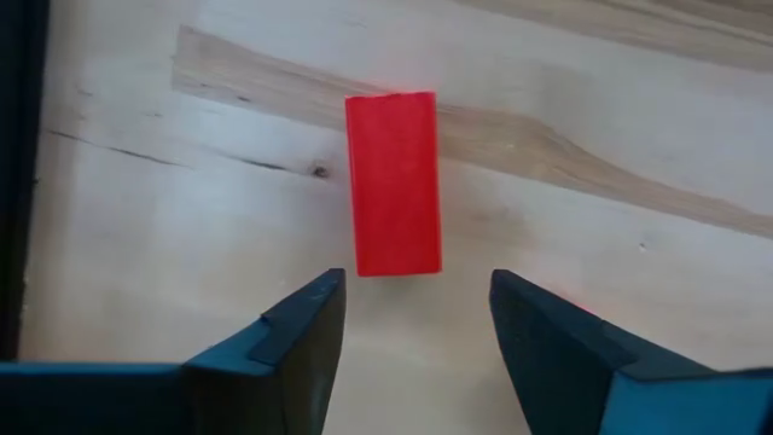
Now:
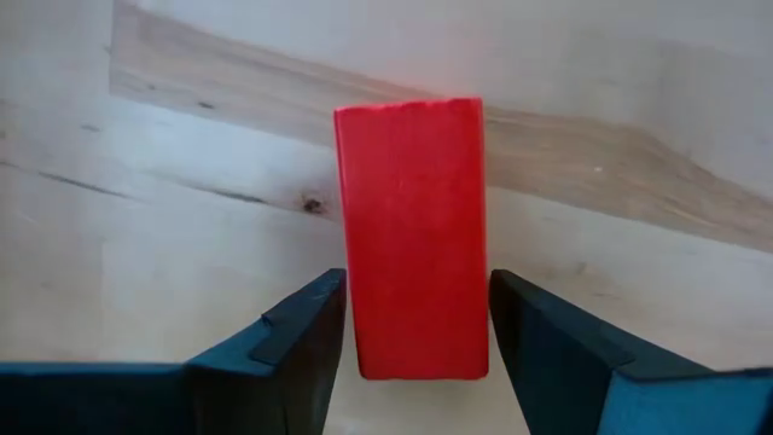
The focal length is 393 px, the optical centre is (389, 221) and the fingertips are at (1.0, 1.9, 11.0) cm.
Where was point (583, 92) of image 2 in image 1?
[497, 94]
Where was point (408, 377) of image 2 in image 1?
[391, 274]
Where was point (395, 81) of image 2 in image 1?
[374, 83]
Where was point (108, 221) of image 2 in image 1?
[162, 184]
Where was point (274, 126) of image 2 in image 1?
[293, 114]
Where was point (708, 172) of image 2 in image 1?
[581, 148]
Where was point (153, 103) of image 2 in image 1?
[205, 97]
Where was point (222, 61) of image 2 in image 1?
[257, 68]
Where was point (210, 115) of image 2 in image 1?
[247, 106]
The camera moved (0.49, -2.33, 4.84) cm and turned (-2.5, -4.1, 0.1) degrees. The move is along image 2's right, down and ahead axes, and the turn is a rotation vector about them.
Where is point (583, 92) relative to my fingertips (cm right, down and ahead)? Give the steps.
Match in image 1: (497, 94)
Lens distortion: small
Corrected for the turn = (497, 94) rotated by (2.5, 4.1, -0.1) degrees = (530, 71)
Parallax in x = 530 - 583 = -53 px
Pixels from centre = 530 - 389 = 141 px
Depth = (focal length * move right - pixels from centre * move ahead) / parallax = (393 * 0.49 - 141 * 4.84) / (-53) = (192.57 - 682.44) / (-53) = -489.87 / (-53) = 9.2 cm
Right of the camera = (x - centre x) * depth / focal length = (583 - 389) * 9.2 / 393 = 4.5 cm
Down from the camera = (y - centre y) * depth / focal length = (92 - 221) * 9.2 / 393 = -3.0 cm
Offset = (right, down, depth) - fingertips = (4.5, -3.0, 9.2) - (1.0, 1.9, 11.0) = (3.5, -4.9, -1.8) cm
Between the fingers? no
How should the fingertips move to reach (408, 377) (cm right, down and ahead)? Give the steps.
Match in image 1: (391, 274)
Lens distortion: small
Corrected for the turn = (391, 274) rotated by (2.5, 4.1, -0.1) degrees = (419, 257)
Parallax in y = 257 - 377 = -120 px
Pixels from centre = 257 - 221 = 36 px
Depth = (focal length * move down - pixels from centre * move ahead) / parallax = (393 * (-2.33) - 36 * 4.84) / (-120) = (-915.69 - 174.24) / (-120) = -1089.93 / (-120) = 9.1 cm
Right of the camera = (x - centre x) * depth / focal length = (408 - 389) * 9.1 / 393 = 0.4 cm
Down from the camera = (y - centre y) * depth / focal length = (377 - 221) * 9.1 / 393 = 3.6 cm
Offset = (right, down, depth) - fingertips = (0.4, 3.6, 9.1) - (1.0, 1.9, 11.0) = (-0.6, 1.7, -1.9) cm
Between the fingers? yes
